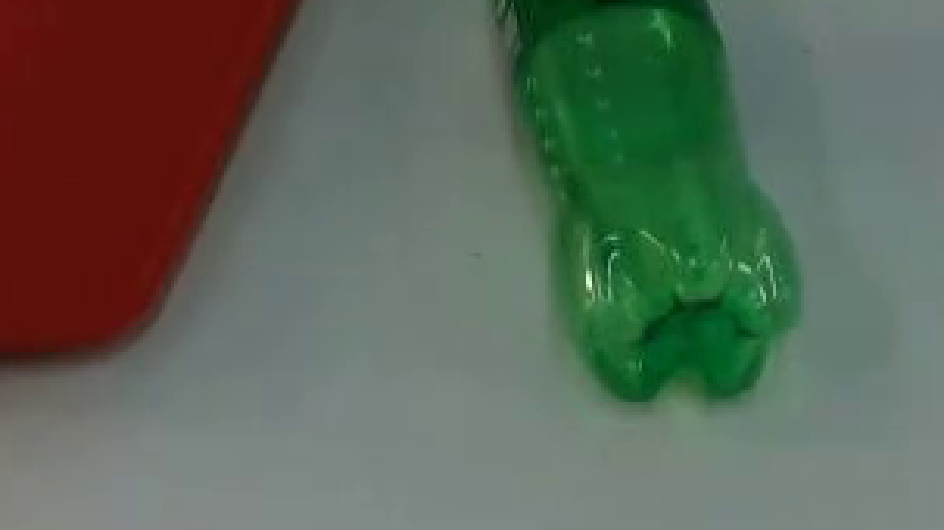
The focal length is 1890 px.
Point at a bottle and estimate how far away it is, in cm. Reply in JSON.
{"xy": [674, 257], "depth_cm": 46.5}
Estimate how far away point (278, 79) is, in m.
0.580
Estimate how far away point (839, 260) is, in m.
0.525
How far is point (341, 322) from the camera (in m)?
0.516
